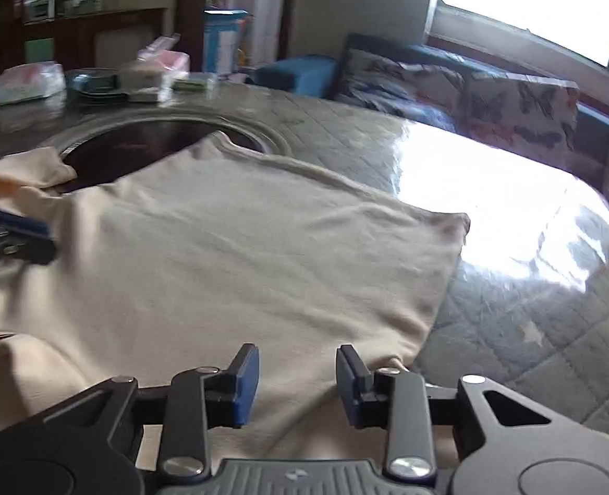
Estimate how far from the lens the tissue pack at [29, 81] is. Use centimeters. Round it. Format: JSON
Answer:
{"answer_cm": 53}
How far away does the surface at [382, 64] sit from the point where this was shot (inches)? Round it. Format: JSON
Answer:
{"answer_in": 70}
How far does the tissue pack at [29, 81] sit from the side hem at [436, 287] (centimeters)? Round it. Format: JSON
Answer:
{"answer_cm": 74}
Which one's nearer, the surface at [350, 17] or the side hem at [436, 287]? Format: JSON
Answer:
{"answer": "side hem at [436, 287]"}
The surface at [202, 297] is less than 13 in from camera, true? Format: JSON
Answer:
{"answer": true}
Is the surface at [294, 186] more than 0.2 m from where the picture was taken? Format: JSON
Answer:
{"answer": true}
